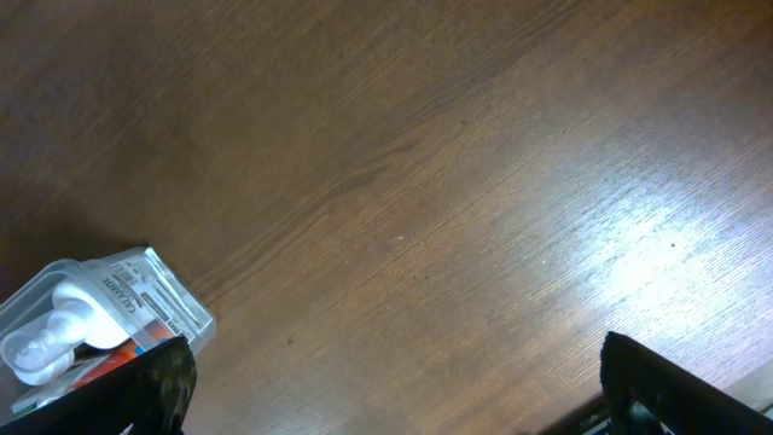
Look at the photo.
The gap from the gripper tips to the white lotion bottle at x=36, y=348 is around 293 mm.
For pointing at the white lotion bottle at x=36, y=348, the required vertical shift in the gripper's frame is down.
